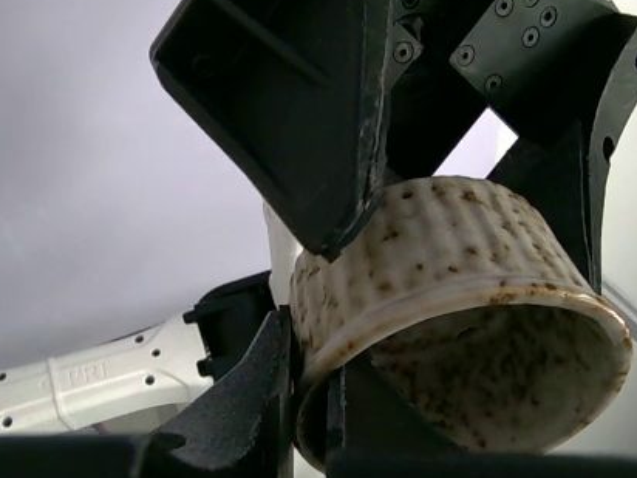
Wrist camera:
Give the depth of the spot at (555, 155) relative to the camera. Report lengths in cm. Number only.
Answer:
17.9
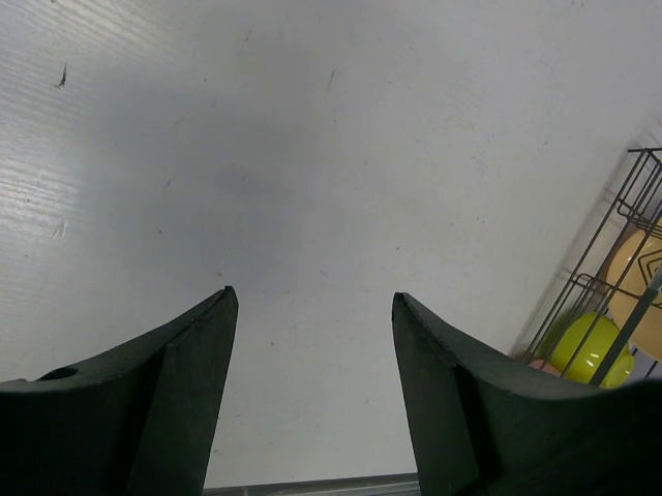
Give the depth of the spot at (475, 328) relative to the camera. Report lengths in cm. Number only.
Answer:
47.6
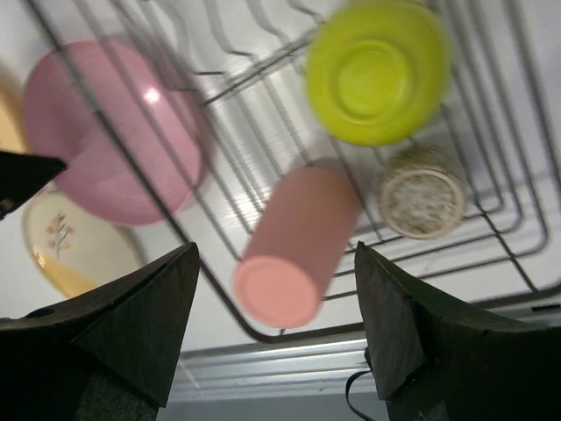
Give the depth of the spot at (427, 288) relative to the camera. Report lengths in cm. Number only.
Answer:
9.5
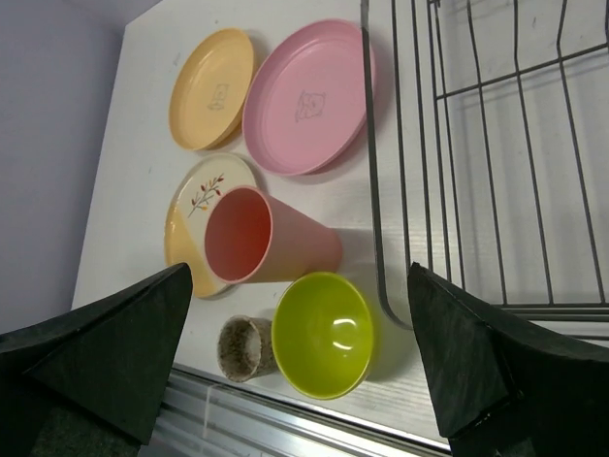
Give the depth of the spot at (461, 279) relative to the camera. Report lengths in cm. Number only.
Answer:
32.8
